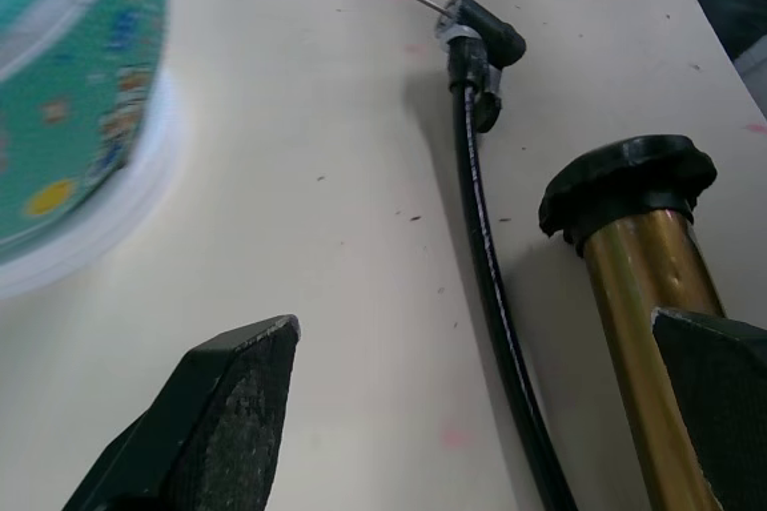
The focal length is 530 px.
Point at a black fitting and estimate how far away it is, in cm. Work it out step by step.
Position in the image: (641, 174)
Endpoints: (540, 218), (711, 162)
Apparent size = √((711 - 540)² + (218 - 162)²) = 180 px
Actual size ≈ 4.6 cm
Depth = focal length · actual size / apparent size = 530 · 4.6 / 180 = 13.5 cm
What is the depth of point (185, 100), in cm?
18.8
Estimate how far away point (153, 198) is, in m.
0.169
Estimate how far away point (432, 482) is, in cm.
13.0
